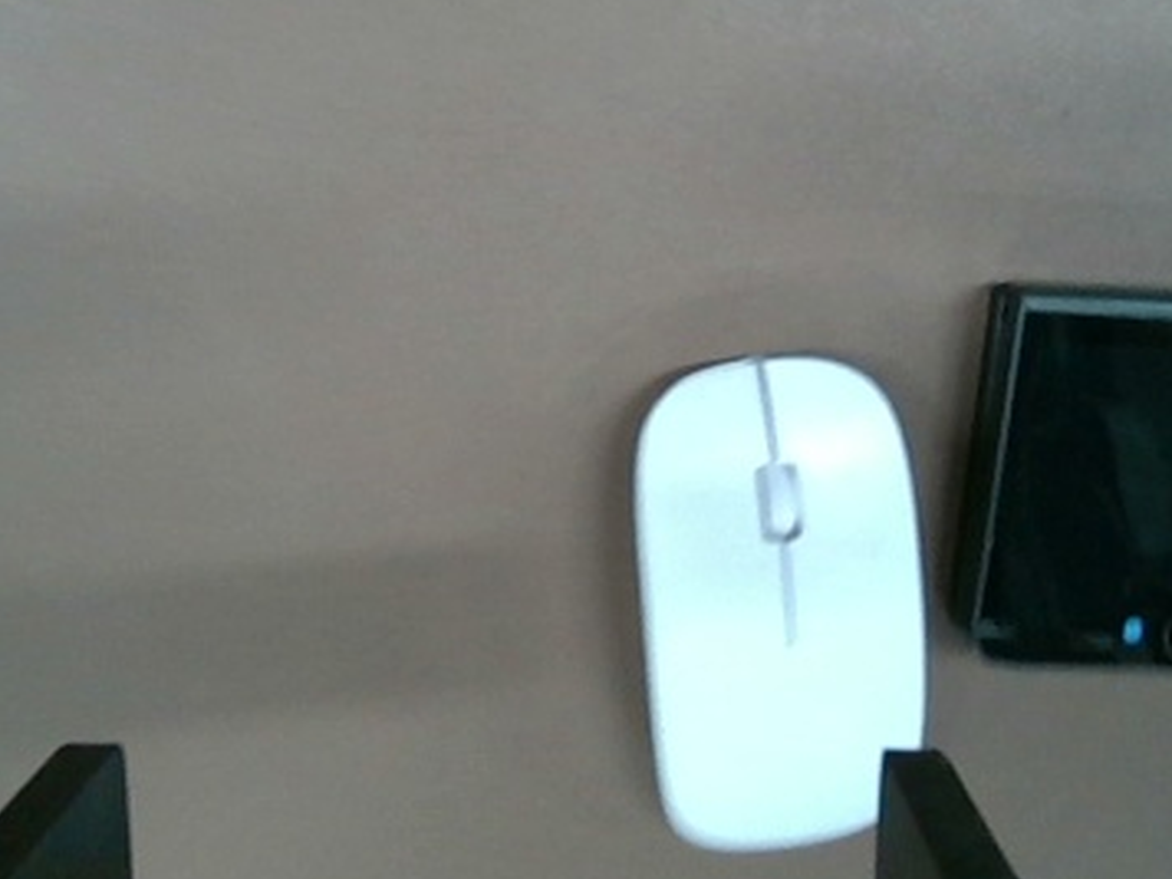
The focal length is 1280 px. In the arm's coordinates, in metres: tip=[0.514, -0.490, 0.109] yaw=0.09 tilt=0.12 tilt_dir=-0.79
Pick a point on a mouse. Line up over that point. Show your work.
Mouse: pixel (775, 495)
Going straight down, the gripper lands at: (496, 532)
Offset right in the image ≈ 0.058 m
Offset up in the image ≈ 0.011 m
Image right, in the arm's axes = (cos(yaw), sin(yaw)) = (cos(0.09), sin(0.09)) = (0.996, 0.090)
Image up, in the arm's axes = (-sin(yaw), cos(yaw)) = (-0.090, 0.996)
Move = offset right · image right + offset up · image up = 0.058 · (0.996, 0.090) + 0.011 · (-0.090, 0.996) = (0.057, 0.016) m
New position = tip + move = (0.514, -0.490) + (0.057, 0.016) = (0.571, -0.474) m
Distance to move = √(0.057² + 0.016²) = 0.059 m
Lined up to begin with (within 0.02 m)? 0.059 ≥ 0.02, so no
